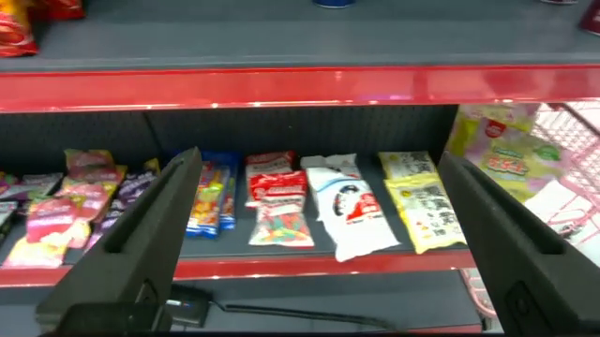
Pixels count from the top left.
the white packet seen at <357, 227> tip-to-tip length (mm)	172
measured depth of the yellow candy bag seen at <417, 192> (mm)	672
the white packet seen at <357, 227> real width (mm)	113
